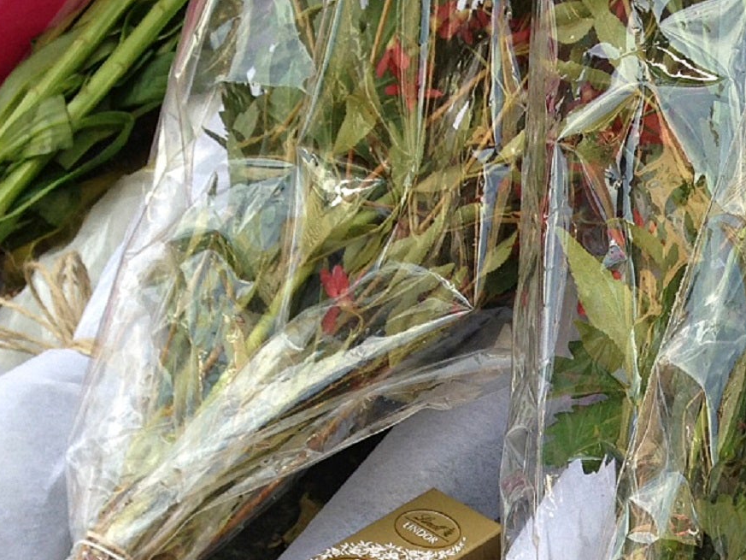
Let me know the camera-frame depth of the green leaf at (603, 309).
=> 71.9 centimeters
